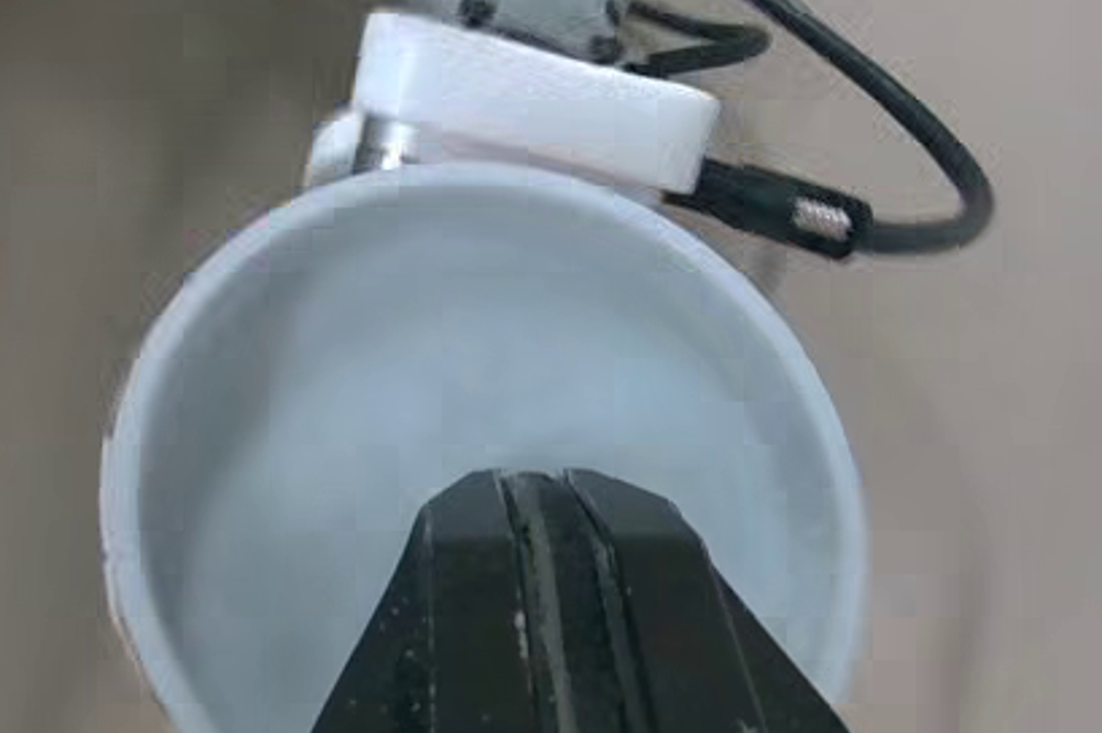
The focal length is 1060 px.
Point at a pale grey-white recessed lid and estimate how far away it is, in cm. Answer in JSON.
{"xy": [365, 432], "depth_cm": 10.5}
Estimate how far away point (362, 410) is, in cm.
10.5
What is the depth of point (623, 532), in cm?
8.0
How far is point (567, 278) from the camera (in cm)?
10.3
